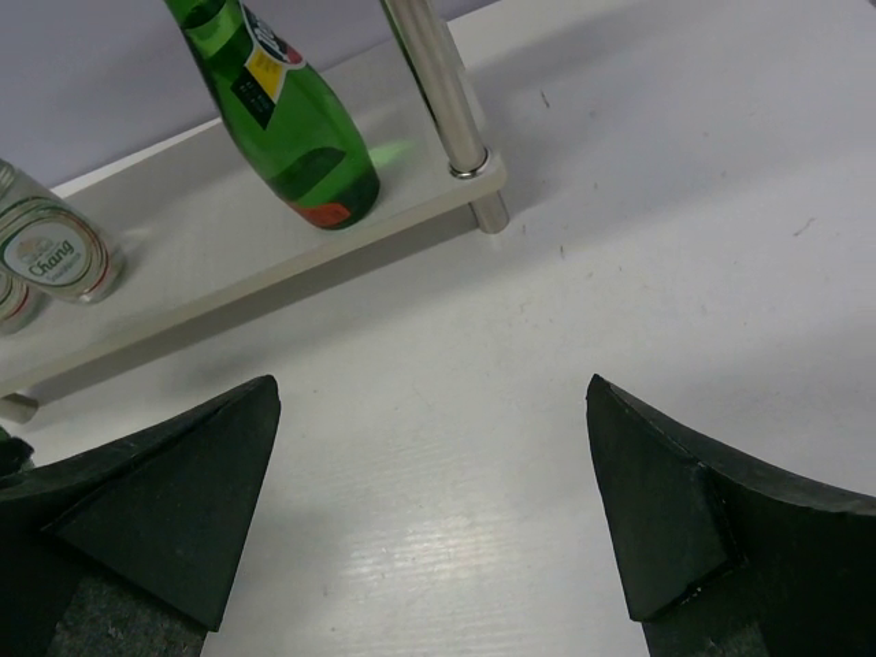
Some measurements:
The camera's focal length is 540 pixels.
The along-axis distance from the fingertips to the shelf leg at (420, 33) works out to 20.1 cm.
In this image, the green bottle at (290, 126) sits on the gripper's left.
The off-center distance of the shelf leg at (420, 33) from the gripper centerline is 1.0 cm left.
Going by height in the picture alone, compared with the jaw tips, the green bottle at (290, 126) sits higher.
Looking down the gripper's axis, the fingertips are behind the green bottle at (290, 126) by 19.0 cm.
